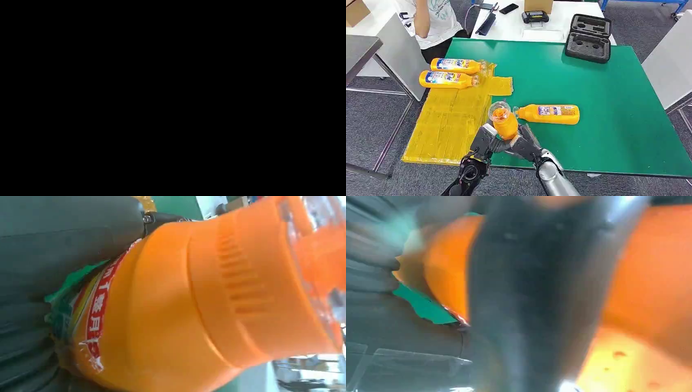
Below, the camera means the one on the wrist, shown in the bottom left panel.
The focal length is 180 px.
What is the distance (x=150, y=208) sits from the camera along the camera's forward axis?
1.406 ft
